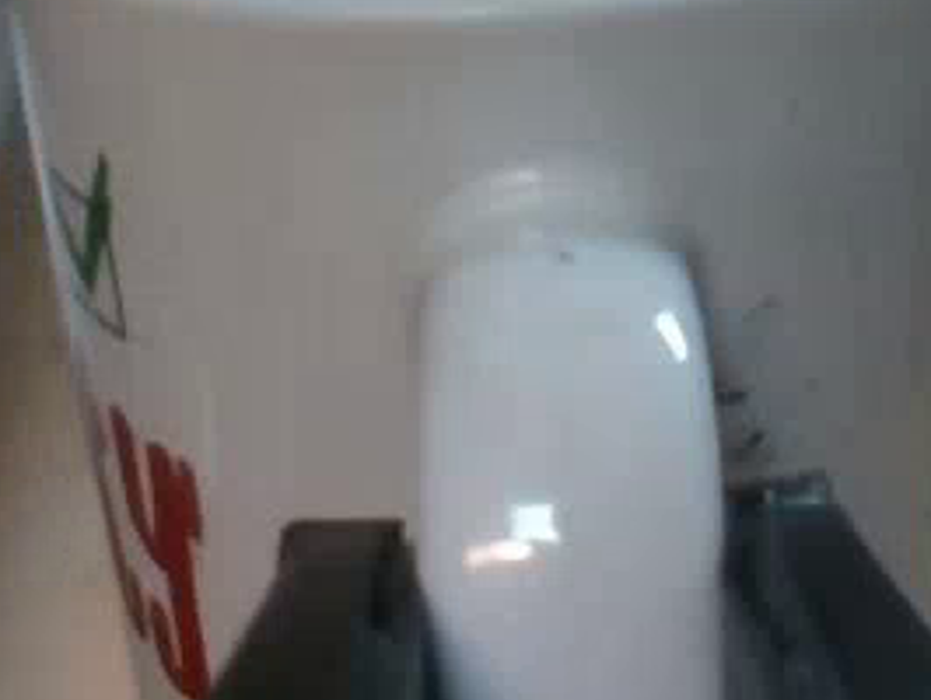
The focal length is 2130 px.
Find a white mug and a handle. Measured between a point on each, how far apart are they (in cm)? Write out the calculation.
White mug: at (537, 85), depth ≈ 12.8 cm
Handle: at (568, 533), depth ≈ 10.5 cm
Gap across the image ≈ 2.3 cm
Depth gap = 12.8 − 10.5 = 2.3 cm
Total distance = √(gap across the image² + depth gap²) = √(2.3² + 2.3²) = 3.3 cm
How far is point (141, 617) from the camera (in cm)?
17.1
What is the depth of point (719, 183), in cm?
13.4
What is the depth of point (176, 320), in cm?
14.8
